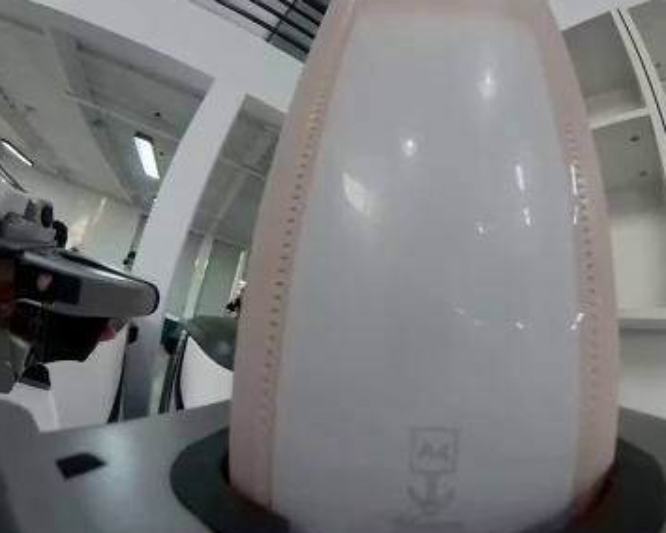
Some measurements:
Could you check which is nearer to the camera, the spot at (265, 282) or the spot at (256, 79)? The spot at (265, 282)
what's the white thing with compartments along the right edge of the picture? shelving unit
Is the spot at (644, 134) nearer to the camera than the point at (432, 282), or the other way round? The point at (432, 282)
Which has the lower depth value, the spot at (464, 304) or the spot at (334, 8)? The spot at (464, 304)
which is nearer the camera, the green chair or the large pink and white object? the pink and white object
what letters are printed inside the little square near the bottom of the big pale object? Ad
